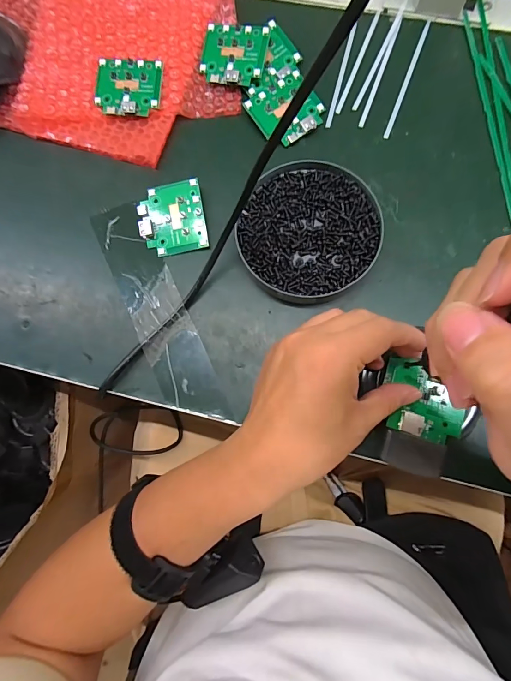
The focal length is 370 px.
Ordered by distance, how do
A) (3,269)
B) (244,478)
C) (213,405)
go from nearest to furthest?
1. (244,478)
2. (213,405)
3. (3,269)

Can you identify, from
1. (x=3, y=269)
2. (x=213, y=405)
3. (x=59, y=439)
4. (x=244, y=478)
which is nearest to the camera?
(x=244, y=478)

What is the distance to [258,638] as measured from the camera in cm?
27.0

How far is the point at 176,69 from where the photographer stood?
32.6 centimetres

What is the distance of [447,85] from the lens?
32.6 cm

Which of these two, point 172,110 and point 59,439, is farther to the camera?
point 59,439

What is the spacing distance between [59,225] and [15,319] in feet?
0.294

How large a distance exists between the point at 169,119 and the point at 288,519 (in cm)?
41.8

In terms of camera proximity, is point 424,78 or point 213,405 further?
point 424,78

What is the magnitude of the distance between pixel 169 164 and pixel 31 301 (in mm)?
168

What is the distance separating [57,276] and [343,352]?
9.85 inches

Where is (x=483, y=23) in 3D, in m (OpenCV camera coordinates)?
(0.209, -0.291, 0.330)

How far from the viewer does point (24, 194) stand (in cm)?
33.3

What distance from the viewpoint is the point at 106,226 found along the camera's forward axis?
1.053 ft

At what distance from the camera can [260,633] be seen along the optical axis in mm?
274

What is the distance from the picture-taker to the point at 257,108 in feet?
1.054

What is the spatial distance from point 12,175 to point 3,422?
2.167 feet

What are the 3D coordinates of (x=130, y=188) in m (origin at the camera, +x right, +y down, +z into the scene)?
(-0.111, -0.135, 0.326)

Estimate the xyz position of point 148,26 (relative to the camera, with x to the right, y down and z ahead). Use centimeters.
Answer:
(-9.9, -29.1, 33.6)

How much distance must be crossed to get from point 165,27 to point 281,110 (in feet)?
0.448

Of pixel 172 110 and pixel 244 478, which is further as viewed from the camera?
pixel 172 110

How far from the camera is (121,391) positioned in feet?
0.963

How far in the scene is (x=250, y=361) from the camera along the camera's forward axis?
29.4 centimetres
